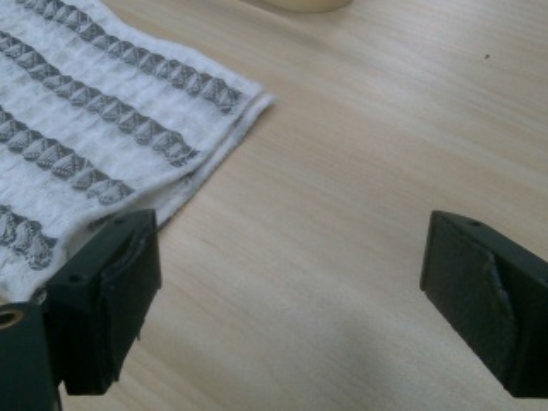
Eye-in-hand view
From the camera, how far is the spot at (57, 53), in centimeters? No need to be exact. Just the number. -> 19
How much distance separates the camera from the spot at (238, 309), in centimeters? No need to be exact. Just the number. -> 13
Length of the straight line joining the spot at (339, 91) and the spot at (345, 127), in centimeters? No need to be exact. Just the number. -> 2
